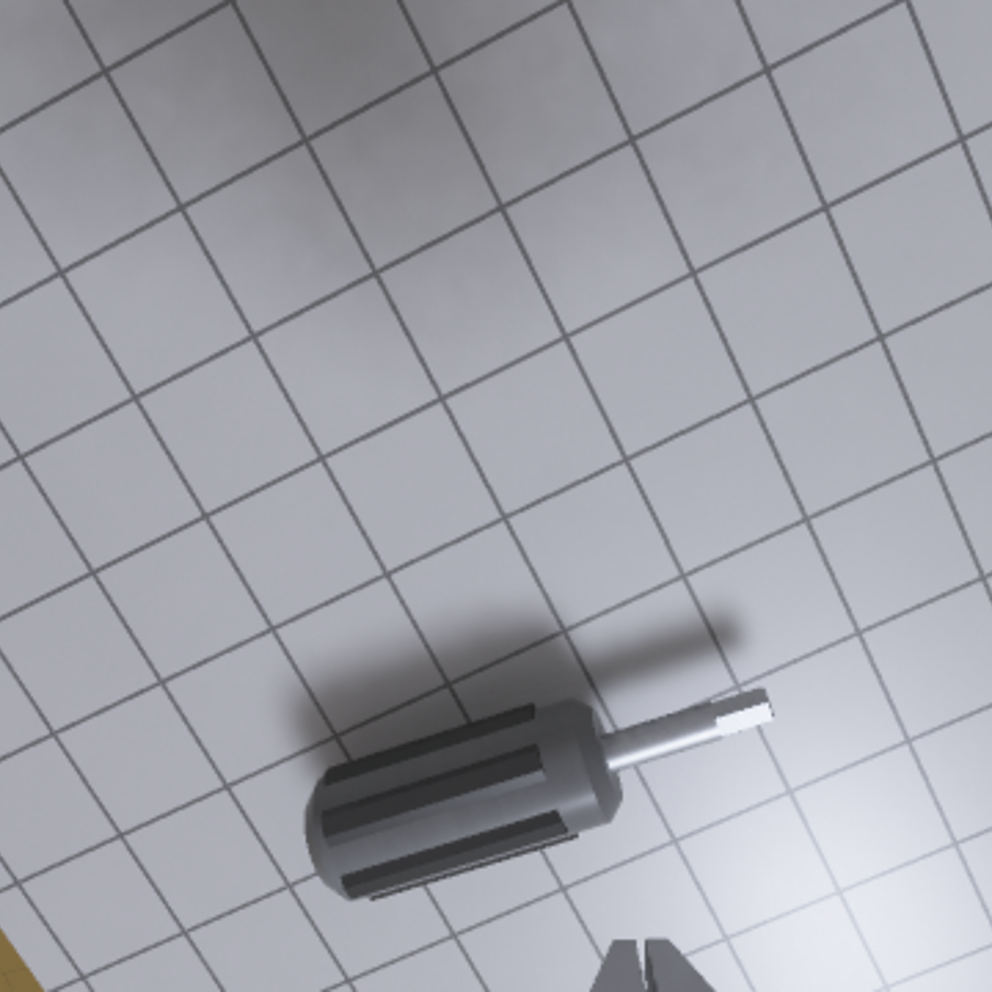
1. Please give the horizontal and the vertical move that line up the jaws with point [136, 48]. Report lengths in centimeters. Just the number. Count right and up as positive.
-7.7, 10.7
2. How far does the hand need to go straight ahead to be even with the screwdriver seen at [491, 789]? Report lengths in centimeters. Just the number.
6.3
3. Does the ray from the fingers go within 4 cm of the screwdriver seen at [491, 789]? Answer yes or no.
Yes.
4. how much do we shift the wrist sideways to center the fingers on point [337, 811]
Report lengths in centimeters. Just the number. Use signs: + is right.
-4.7
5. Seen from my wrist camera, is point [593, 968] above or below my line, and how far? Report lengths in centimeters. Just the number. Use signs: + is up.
-6.9
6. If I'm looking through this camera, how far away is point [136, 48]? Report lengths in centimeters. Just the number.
18.7
